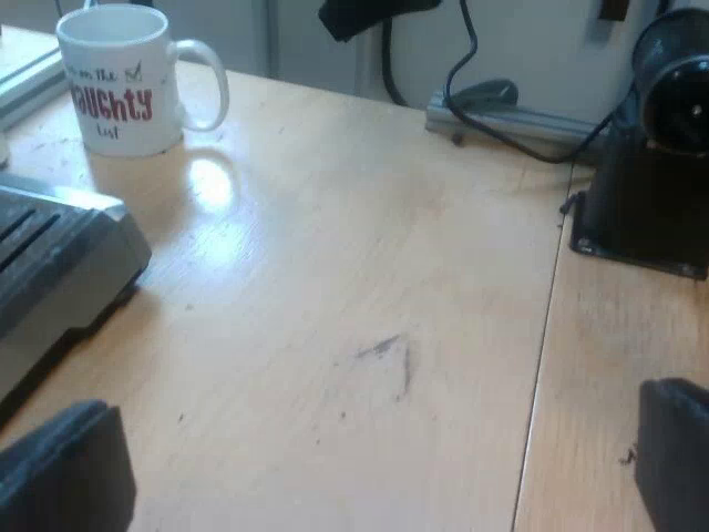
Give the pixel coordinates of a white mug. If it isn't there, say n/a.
column 120, row 80
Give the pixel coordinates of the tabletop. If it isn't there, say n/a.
column 543, row 333
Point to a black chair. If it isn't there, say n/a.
n/a
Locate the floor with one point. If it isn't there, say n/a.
n/a
